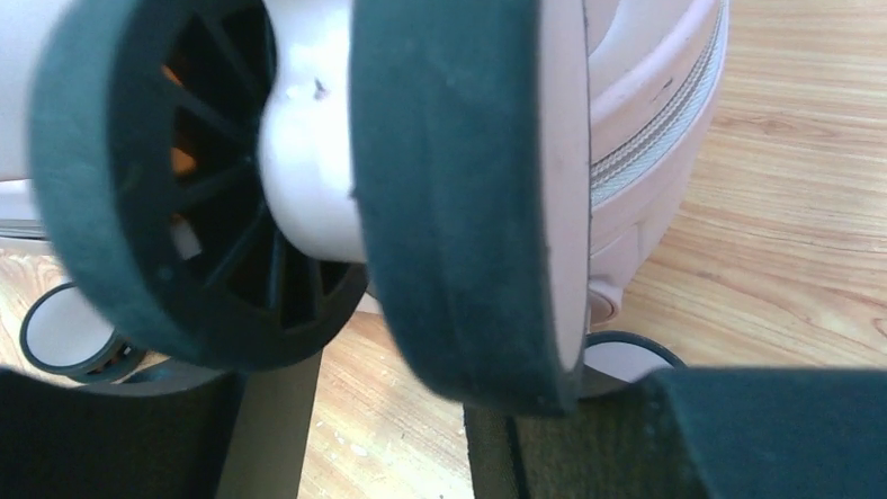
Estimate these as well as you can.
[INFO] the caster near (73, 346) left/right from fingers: left by 18 centimetres
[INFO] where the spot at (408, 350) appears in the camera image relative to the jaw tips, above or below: below
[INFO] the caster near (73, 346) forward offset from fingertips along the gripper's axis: 4 centimetres
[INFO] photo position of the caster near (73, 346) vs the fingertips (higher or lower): lower
